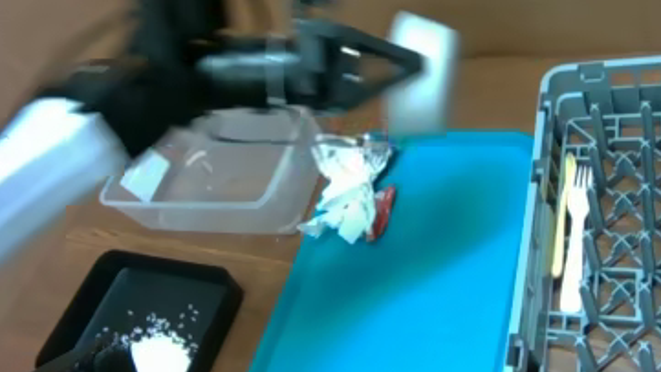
[request] Could you check which is nearer to the camera, point (420, 154) or point (220, 195)?
[reply] point (420, 154)
[request] Checking: how far is point (215, 154) from my camera right now? Measure in centimeters. Just the number.
[reply] 103.9
[request] Q: distance between point (476, 187) and point (132, 72)? Measure in centimeters. Just the number.
[reply] 45.5
[request] how far is point (420, 154) from point (216, 228) in real life
Measure in centimeters. Just the number.
[reply] 31.8
